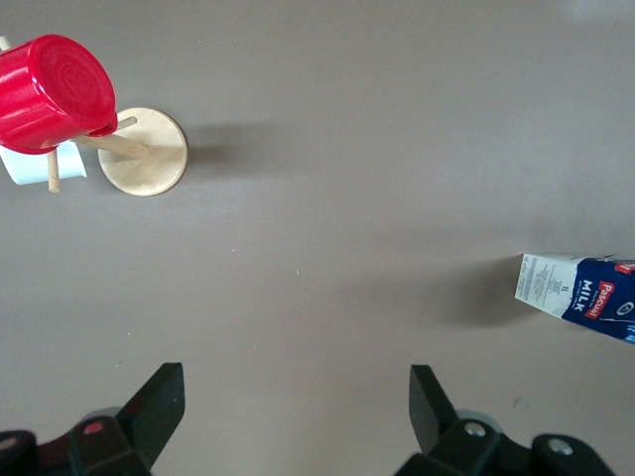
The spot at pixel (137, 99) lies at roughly 0.551 meters from the camera.
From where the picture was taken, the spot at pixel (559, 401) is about 0.609 meters away.
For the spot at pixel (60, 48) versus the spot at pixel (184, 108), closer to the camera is the spot at pixel (60, 48).
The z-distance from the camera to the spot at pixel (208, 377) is 0.596 meters.
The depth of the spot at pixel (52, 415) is 0.598 meters.
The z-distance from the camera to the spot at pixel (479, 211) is 0.575 meters.
